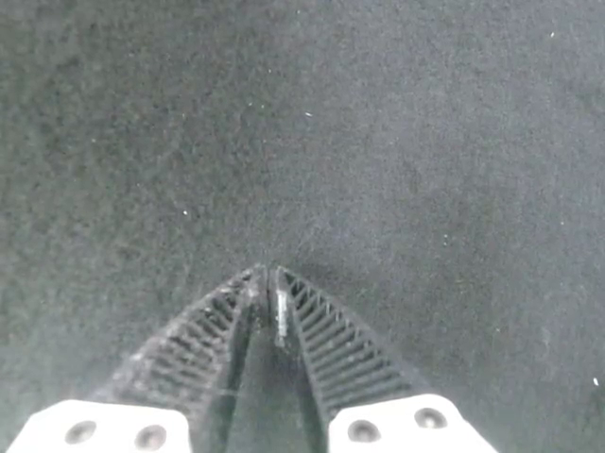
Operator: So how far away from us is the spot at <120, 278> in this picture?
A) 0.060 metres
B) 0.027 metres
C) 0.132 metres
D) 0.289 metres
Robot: C
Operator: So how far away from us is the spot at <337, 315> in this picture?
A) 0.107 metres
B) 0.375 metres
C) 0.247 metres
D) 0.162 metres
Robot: A
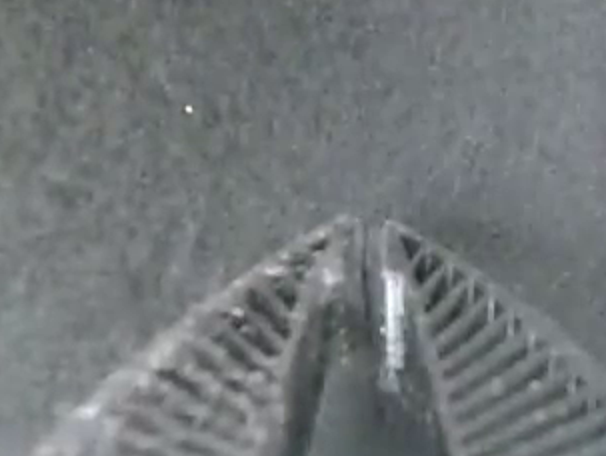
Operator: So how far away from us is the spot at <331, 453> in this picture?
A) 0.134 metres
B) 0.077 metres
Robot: A
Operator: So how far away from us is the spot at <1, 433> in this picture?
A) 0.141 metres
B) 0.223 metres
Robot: A
